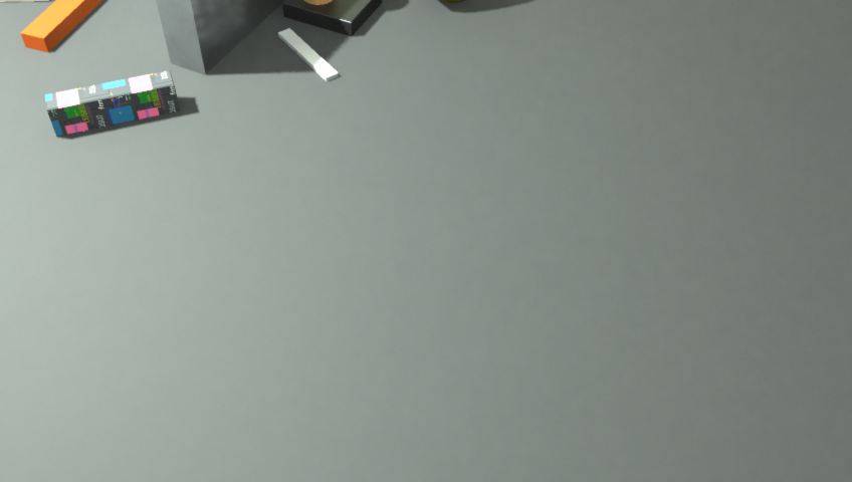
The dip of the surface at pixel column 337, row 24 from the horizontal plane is 89°.
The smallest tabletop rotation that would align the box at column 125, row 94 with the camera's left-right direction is 20°.
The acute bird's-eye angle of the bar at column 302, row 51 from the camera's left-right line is 54°.
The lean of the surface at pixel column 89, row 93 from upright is 90°.
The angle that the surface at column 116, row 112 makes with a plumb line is 0°.
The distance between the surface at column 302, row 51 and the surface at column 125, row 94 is 14.7 cm.
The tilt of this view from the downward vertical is 43°.
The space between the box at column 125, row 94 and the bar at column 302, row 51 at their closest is 10.3 cm.
